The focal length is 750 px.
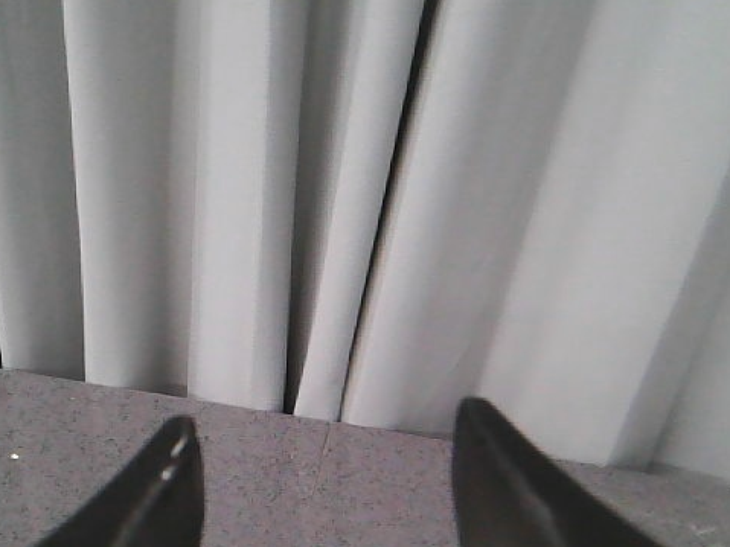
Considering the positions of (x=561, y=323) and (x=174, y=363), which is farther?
(x=174, y=363)

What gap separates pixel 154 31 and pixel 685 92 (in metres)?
0.377

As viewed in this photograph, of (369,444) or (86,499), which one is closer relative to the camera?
(86,499)

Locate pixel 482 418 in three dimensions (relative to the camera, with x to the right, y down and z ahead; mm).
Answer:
(16, 20, 106)

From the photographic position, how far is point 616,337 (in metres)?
0.620

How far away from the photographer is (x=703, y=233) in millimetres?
557

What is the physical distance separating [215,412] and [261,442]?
0.183 feet

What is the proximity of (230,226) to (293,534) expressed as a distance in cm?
24.1

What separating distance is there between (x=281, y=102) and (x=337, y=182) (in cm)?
7.5

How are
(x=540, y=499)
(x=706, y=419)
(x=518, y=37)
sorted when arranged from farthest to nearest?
(x=706, y=419)
(x=518, y=37)
(x=540, y=499)

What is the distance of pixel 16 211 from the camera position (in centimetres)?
62.5

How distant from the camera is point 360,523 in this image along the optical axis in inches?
23.00

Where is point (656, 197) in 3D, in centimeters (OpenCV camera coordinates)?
(21.1, -5.6, 56.1)

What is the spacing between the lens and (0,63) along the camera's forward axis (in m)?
0.562

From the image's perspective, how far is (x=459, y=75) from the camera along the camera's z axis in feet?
1.707

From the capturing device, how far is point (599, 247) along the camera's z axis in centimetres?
59.7

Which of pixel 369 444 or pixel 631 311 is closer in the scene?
pixel 631 311

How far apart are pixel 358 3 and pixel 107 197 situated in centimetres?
24.9

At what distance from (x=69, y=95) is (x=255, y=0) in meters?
0.186

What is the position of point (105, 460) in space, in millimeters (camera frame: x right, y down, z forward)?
(-211, 153, 606)

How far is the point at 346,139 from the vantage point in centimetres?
55.3

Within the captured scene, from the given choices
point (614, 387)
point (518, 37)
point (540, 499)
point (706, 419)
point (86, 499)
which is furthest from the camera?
point (706, 419)

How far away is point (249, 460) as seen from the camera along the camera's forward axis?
62.5cm
